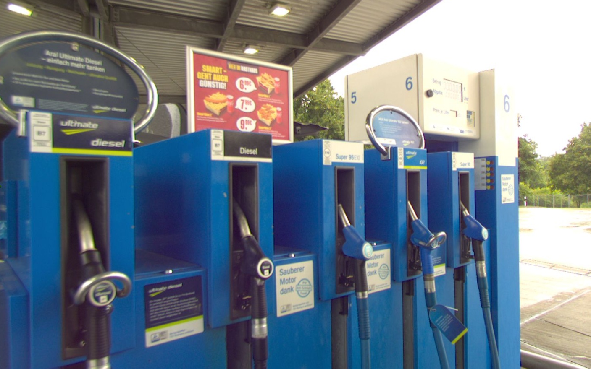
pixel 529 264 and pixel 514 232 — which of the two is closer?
pixel 529 264

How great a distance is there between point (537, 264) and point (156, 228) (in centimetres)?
842

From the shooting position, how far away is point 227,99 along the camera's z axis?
4.54ft

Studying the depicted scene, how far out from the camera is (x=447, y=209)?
9690 mm

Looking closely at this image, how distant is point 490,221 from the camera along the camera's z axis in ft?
64.0

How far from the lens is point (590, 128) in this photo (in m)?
48.6

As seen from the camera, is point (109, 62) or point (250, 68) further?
point (250, 68)

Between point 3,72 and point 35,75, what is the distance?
82 centimetres

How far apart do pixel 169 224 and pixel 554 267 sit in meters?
8.05

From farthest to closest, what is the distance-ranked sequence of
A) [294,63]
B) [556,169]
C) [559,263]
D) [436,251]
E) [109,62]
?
[556,169], [436,251], [559,263], [294,63], [109,62]

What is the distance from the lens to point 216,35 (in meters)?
1.50

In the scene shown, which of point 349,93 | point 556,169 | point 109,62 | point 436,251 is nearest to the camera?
point 109,62

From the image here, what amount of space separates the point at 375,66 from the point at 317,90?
61 centimetres

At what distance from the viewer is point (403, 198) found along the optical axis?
7.11 ft

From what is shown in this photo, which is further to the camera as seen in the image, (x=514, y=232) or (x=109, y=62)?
(x=514, y=232)

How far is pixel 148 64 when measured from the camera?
43.7 inches

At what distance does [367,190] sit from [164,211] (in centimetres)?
110

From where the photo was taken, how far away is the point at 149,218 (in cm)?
234

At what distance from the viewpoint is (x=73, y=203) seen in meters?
1.49

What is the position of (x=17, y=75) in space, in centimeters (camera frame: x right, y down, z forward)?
(-832, -316, 1323)

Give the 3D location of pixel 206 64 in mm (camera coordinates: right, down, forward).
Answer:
(-313, -409, 1509)

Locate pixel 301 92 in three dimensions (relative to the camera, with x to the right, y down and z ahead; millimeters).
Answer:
(25, -334, 1575)

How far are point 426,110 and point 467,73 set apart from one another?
0.31m
